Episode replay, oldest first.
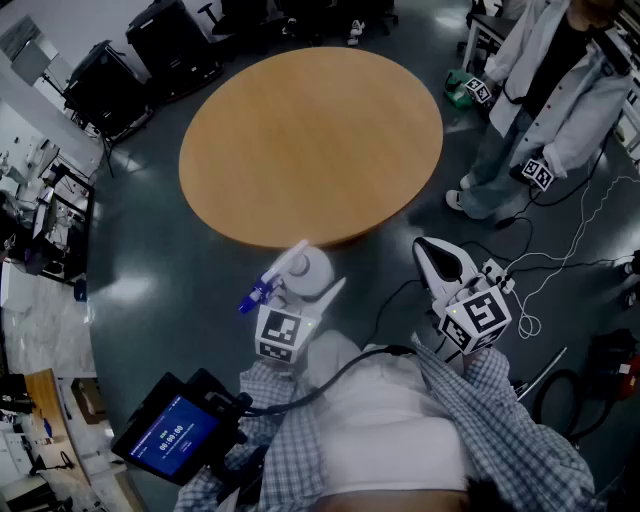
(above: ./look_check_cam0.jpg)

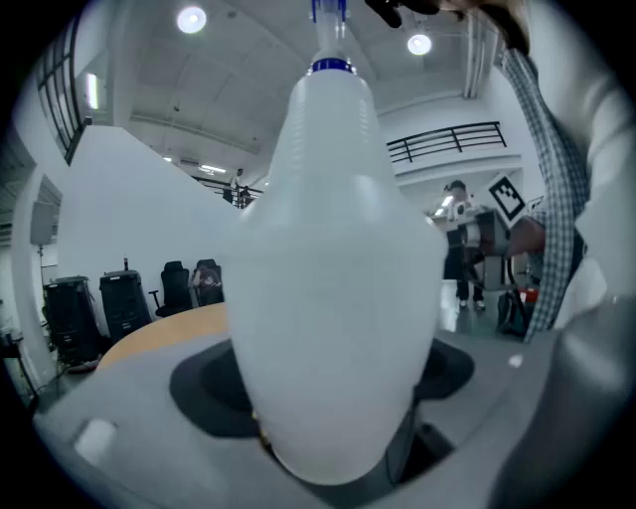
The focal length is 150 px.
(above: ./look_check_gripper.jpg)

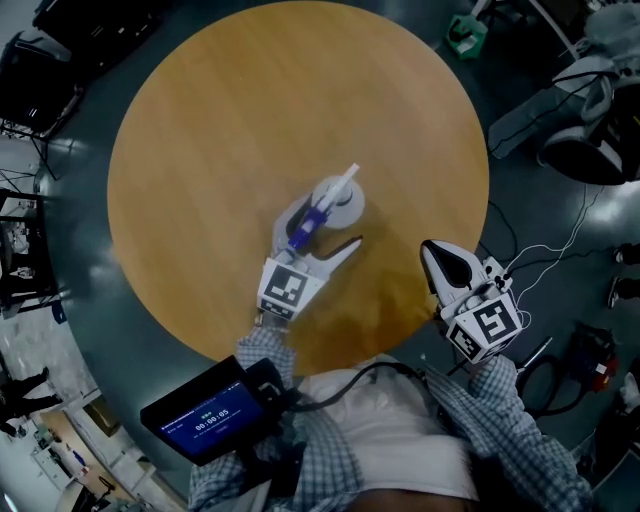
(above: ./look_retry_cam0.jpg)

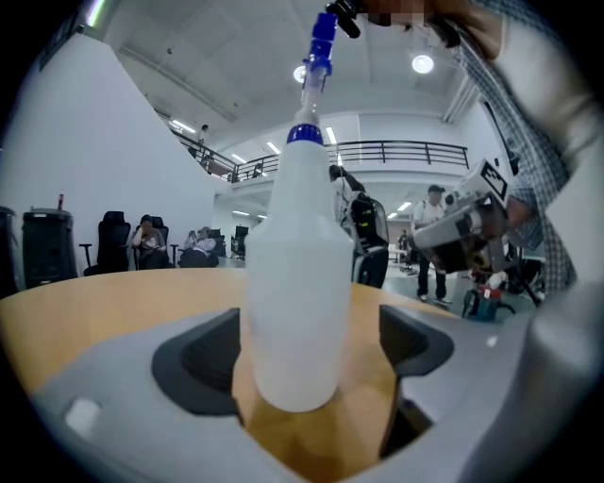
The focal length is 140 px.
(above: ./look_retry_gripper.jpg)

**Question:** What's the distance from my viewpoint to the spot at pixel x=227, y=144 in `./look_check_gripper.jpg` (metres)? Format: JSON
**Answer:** {"estimate_m": 4.00}

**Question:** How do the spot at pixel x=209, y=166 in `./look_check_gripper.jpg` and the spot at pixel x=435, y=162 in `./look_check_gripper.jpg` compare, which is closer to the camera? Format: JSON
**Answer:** {"estimate": "spot at pixel x=435, y=162 in `./look_check_gripper.jpg`"}

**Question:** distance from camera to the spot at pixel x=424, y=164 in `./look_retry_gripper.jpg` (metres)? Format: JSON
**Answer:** {"estimate_m": 2.36}

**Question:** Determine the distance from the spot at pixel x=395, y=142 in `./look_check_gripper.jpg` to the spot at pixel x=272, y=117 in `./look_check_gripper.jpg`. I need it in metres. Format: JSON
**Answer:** {"estimate_m": 3.63}

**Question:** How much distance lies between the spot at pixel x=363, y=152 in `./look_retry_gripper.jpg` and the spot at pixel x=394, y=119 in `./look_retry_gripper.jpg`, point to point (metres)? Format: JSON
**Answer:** {"estimate_m": 1.40}

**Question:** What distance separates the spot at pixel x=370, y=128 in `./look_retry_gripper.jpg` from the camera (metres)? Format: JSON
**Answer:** {"estimate_m": 3.02}

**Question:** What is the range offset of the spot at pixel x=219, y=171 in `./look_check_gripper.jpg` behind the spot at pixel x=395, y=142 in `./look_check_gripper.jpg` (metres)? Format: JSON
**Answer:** {"estimate_m": 2.16}

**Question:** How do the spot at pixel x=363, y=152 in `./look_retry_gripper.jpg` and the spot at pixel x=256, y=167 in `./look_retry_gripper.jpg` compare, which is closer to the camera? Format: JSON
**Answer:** {"estimate": "spot at pixel x=363, y=152 in `./look_retry_gripper.jpg`"}

